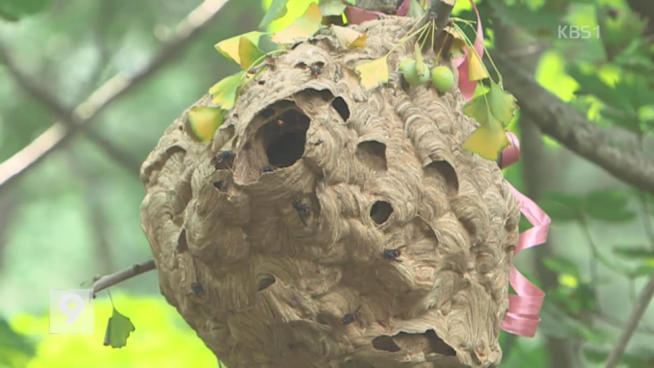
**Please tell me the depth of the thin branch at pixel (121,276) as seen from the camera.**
45.6 in.

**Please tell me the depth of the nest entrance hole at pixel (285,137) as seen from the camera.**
41.9 in.

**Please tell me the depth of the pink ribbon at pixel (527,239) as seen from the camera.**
47.6 in.

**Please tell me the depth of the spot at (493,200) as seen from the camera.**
43.6 in.

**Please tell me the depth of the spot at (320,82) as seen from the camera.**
40.1 in.

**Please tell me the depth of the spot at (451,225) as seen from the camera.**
42.0 in.

